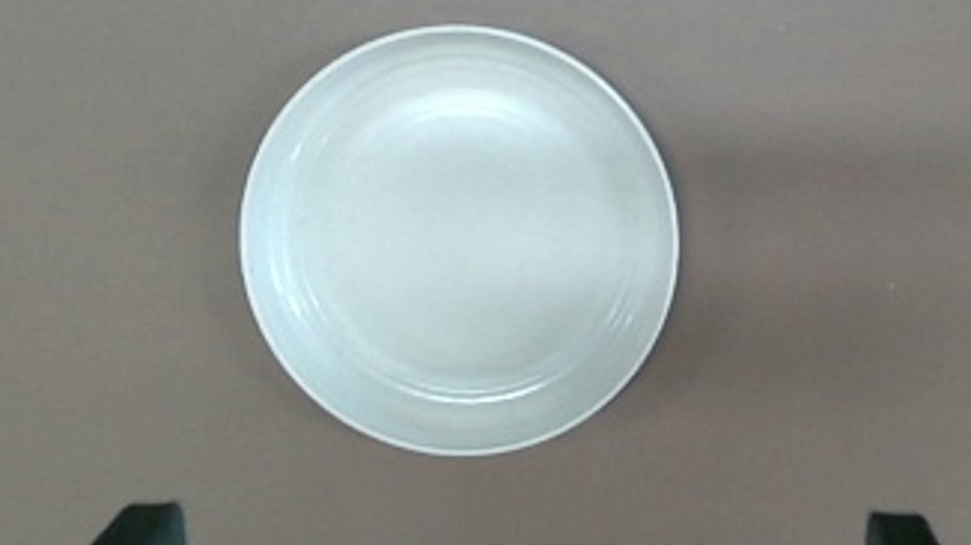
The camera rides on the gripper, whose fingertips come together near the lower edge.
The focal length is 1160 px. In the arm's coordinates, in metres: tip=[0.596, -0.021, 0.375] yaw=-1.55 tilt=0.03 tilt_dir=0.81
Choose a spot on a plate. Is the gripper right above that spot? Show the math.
Plate: pixel (457, 209)
Going straight down, the gripper lands at: (599, 171)
Error right in the image ≈ -0.066 m
Error up in the image ≈ -0.018 m
Image right, in the arm's axes = (cos(yaw), sin(yaw)) = (cos(-1.55), sin(-1.55)) = (0.021, -1.000)
Image up, in the arm's axes = (-sin(yaw), cos(yaw)) = (1.000, 0.021)
Move = error right * image right + error up * image up = -0.066 * (0.021, -1.000) + (-0.018) * (1.000, 0.021) = (-0.019, 0.066) m
Goal = tip + move = (0.596, -0.021) + (-0.019, 0.066) = (0.577, 0.045) m
Length of the move = sqrt((-0.019)^2 + 0.066^2) = 0.069 m
Lined up (within 0.02 m)? 0.069 >= 0.02, so no
